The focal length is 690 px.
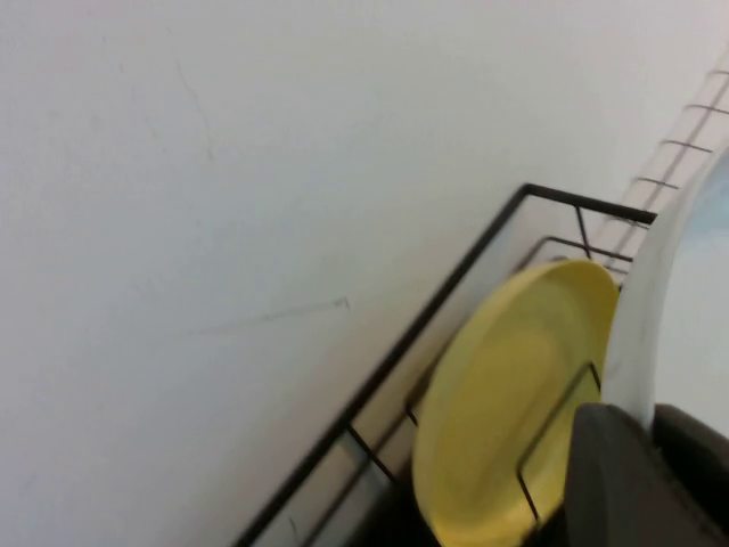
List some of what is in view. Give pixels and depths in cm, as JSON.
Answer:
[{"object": "yellow plate", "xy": [513, 398], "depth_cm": 42.3}]

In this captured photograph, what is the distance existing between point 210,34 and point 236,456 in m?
0.217

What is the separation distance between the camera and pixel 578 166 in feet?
1.780

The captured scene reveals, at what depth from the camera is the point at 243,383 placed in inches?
14.32

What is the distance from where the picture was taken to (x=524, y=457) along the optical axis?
0.445 metres

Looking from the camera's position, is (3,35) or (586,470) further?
(3,35)

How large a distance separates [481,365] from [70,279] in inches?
8.72

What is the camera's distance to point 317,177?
1.159 feet

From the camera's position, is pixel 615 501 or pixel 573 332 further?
pixel 573 332

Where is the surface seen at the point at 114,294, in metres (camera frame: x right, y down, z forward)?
(-0.106, 0.006, 0.293)

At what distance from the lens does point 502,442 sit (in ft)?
1.407

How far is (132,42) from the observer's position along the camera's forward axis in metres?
0.264

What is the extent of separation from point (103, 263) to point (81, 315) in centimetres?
2.3

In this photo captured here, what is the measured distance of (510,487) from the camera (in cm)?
44.3

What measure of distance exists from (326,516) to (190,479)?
132 mm

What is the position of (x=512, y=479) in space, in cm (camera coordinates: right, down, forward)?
(9.2, 12.6, 44.2)

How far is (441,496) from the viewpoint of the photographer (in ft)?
1.285

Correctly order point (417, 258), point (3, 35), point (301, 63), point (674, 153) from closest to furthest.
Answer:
point (3, 35)
point (301, 63)
point (417, 258)
point (674, 153)
